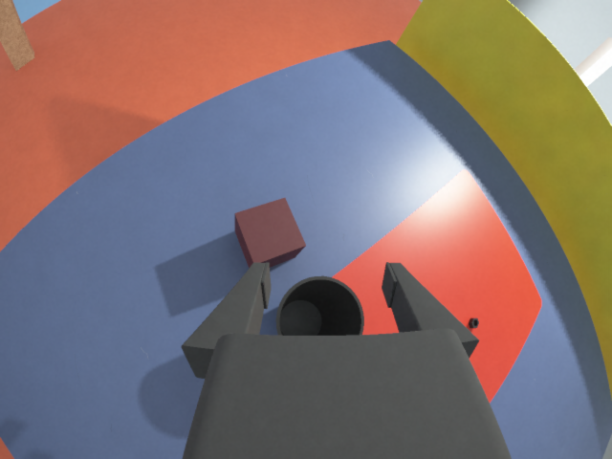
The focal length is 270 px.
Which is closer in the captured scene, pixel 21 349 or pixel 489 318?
pixel 21 349

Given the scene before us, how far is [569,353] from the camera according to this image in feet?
1.324

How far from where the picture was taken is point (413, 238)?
0.372 meters

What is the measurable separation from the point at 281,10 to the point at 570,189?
2.547 m

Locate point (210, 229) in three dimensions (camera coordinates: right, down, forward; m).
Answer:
(-0.112, 0.001, 0.307)

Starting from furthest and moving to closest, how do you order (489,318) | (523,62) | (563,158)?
(563,158) > (523,62) > (489,318)

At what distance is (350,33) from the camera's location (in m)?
2.008

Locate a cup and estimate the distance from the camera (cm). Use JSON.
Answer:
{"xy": [319, 309], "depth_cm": 29.8}

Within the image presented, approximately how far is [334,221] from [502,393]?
42.8 centimetres

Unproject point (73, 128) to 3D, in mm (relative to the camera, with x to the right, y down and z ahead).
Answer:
(-1384, -600, 1122)

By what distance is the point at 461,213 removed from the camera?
416 millimetres

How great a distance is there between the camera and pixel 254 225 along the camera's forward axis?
0.265 metres

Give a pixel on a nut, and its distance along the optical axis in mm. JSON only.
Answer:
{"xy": [471, 322], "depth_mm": 343}

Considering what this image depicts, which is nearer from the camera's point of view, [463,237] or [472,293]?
[472,293]

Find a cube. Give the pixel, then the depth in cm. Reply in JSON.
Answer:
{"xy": [269, 233], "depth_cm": 26.6}

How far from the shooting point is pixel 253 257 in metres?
0.254

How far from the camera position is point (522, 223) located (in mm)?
469

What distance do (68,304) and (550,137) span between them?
3.204 feet

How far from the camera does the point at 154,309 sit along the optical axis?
0.858 feet

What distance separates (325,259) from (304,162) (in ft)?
0.453
